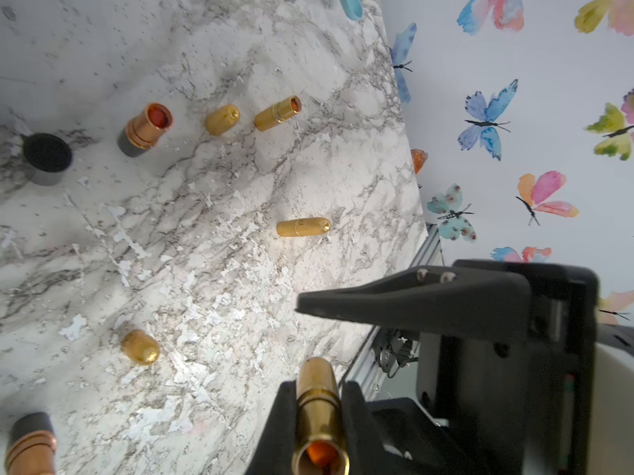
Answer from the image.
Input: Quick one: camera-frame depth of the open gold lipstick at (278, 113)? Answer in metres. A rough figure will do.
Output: I'd say 0.27 m.
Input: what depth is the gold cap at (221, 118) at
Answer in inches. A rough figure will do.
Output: Depth: 10 in.
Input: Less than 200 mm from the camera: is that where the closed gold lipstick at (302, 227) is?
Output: no
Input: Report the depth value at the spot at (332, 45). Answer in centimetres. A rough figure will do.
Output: Depth: 41 cm.
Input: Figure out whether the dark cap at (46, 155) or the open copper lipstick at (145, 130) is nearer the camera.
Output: The dark cap sits closer.
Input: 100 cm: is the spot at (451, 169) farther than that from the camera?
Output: no
